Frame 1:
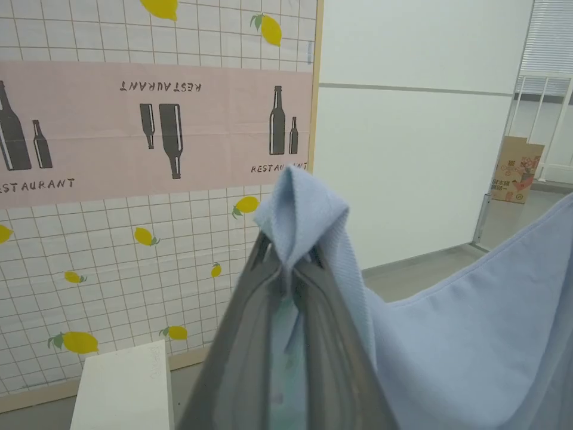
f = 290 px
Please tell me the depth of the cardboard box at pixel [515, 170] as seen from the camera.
about 237.6cm
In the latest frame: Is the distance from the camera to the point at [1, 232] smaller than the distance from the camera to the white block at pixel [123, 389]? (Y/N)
Y
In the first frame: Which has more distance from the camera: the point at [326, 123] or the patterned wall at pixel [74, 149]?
the point at [326, 123]
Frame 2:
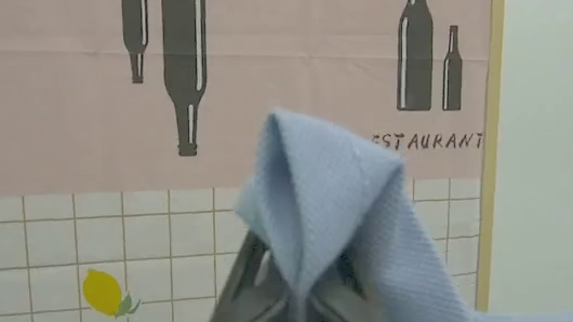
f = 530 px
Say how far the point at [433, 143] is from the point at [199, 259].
about 31.4cm
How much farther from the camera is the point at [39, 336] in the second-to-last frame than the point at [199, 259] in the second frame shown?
14.1cm
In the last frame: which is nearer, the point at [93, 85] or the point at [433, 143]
the point at [93, 85]
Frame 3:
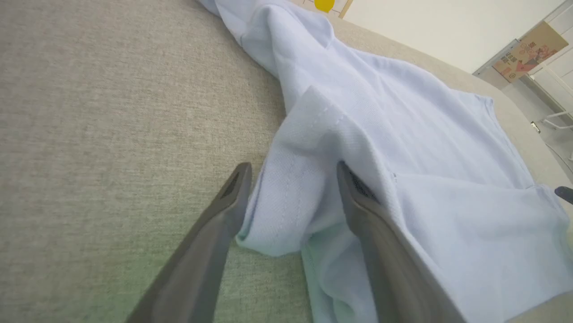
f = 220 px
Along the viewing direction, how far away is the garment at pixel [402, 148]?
about 16.9cm
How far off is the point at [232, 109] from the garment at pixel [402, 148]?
about 13.1cm
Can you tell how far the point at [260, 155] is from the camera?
about 14.2cm
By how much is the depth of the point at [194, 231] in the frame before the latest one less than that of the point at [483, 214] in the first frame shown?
99.8cm
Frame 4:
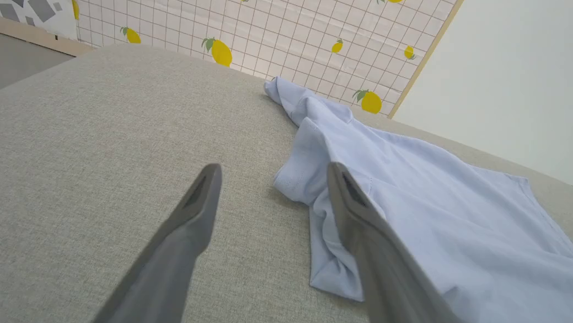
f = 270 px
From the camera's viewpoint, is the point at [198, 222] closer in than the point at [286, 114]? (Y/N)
Y
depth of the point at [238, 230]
about 23.1cm
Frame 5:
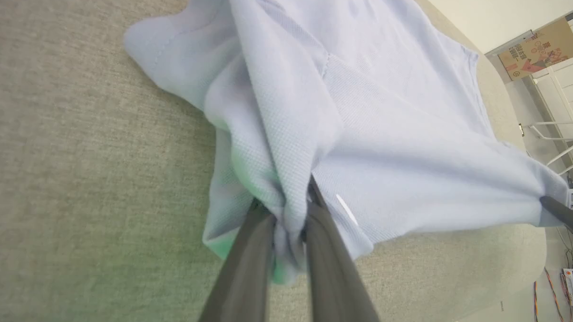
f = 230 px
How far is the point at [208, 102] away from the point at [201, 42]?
about 4.1cm
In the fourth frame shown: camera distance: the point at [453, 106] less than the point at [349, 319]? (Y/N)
N
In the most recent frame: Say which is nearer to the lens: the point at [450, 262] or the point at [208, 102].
the point at [208, 102]
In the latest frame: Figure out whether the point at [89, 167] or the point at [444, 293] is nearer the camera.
the point at [89, 167]
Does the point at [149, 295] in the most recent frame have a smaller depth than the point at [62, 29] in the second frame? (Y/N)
Y
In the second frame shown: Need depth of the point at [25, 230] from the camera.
about 54.0cm
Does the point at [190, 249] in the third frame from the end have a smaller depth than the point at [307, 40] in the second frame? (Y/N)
Y
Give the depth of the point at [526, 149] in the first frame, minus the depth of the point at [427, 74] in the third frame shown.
203.9cm
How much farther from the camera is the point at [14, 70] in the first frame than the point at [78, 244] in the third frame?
42.0cm
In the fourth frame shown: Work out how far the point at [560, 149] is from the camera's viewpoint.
about 128.7cm
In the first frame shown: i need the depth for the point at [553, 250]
about 23.2cm
